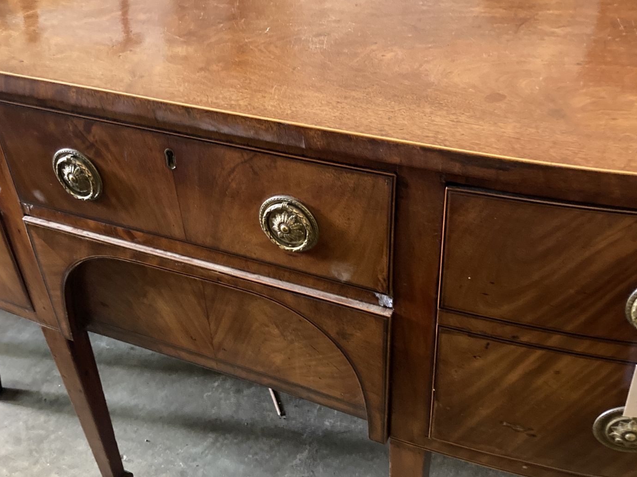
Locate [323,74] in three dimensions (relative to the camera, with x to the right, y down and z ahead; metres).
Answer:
(0.00, -0.14, 0.65)

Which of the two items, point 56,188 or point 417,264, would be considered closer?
point 417,264

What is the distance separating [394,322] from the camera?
67cm

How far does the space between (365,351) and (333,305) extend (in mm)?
58

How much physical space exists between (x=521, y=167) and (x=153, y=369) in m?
1.06

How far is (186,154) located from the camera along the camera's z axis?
66cm

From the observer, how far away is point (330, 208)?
623 mm

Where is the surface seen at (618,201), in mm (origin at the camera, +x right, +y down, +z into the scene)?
(208, -25, 525)

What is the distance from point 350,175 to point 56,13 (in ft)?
1.38

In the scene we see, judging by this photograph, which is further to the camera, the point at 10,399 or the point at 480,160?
the point at 10,399

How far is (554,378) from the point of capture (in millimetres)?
641

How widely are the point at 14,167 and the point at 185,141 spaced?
0.78 feet

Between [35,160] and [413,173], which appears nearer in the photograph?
[413,173]

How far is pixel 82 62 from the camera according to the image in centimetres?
69

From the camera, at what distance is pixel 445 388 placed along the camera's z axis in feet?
2.27

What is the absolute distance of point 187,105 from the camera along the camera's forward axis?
613mm

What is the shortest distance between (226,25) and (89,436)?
67cm

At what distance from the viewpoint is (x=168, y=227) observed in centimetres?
73

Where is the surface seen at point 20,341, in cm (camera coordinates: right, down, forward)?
(-62, 22, 151)

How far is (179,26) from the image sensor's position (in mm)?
755

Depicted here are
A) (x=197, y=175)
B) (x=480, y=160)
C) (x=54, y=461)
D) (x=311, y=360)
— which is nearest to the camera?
(x=480, y=160)

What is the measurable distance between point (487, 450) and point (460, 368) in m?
0.11

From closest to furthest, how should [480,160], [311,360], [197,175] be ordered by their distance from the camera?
[480,160], [197,175], [311,360]
